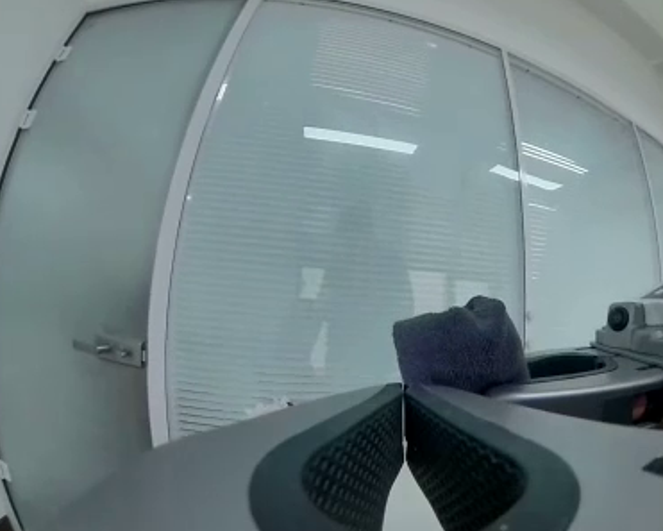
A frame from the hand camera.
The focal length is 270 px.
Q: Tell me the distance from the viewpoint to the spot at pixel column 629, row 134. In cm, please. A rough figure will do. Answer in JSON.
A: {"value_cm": 81}
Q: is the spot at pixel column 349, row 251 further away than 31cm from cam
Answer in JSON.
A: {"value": true}
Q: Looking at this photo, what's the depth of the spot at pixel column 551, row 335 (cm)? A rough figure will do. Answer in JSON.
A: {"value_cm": 70}
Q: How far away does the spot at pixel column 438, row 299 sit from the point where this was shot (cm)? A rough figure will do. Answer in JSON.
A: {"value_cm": 73}
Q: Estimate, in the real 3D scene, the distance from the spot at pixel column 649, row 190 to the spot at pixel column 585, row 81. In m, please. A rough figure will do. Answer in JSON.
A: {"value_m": 0.70}
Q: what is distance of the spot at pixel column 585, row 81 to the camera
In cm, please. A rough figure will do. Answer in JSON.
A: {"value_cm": 83}
